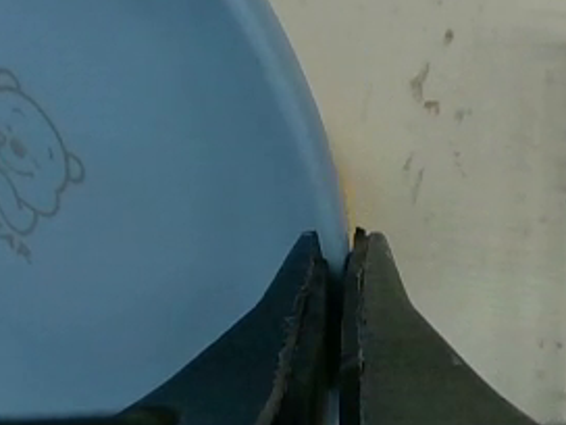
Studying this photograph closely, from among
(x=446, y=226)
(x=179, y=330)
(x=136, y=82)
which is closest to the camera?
(x=136, y=82)

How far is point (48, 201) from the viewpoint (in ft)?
0.594

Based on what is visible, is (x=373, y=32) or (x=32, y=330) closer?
(x=32, y=330)

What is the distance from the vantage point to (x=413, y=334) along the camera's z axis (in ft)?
0.322

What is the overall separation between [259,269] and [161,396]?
7.8cm

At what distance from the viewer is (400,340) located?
9.6cm

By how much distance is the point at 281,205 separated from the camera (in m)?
0.151

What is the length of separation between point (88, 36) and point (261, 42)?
48 millimetres

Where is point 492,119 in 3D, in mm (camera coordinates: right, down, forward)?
(104, -46, 395)

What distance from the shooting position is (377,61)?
0.410 meters

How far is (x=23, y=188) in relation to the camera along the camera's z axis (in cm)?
18.2

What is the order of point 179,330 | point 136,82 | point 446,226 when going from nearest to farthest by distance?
point 136,82 → point 179,330 → point 446,226

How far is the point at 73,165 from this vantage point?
0.174 m

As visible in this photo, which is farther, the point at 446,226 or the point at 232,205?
the point at 446,226

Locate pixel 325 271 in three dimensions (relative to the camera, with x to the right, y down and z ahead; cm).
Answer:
(0.7, 0.9, 12.5)

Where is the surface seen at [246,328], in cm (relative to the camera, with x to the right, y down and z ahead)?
(-0.4, 1.4, 10.3)

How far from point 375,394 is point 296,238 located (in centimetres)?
7.0

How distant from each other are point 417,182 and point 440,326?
0.069m

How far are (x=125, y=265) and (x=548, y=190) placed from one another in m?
0.263

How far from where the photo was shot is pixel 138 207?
0.563 ft

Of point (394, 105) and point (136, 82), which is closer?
point (136, 82)

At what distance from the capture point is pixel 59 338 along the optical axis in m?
0.196

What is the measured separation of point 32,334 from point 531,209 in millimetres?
259
